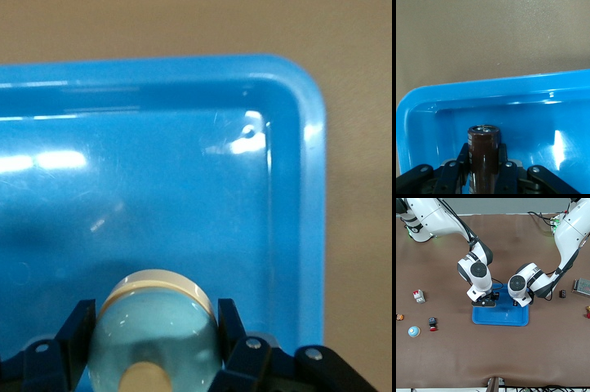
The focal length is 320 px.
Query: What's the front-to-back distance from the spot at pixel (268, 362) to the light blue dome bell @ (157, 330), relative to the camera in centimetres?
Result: 2.2 centimetres.
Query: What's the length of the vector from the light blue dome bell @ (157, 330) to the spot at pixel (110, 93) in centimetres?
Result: 13.4 centimetres.
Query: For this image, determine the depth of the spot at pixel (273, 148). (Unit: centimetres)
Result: 20.4 centimetres.
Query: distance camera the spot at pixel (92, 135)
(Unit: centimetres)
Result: 20.6 centimetres.
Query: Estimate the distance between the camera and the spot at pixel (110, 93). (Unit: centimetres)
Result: 18.4 centimetres.
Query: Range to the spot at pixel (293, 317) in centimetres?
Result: 18.9 centimetres.
